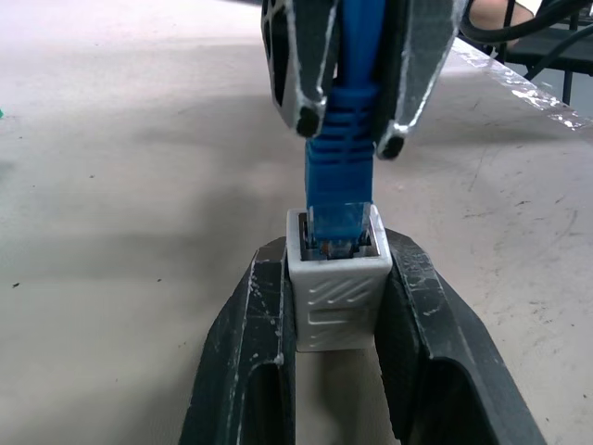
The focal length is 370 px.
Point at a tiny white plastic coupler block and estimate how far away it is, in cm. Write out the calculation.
Position in the image: (338, 292)
Edge pixels: (291, 281), (386, 275)
Size in pixels = √((386 - 291)² + (281 - 275)²) = 95 px
Actual size ≈ 1.9 cm
Distance = focal length · actual size / size in pixels = 370 · 1.9 / 95 = 7.4 cm
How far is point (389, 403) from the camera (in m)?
0.072
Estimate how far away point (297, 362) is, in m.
0.083
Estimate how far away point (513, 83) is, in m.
0.208
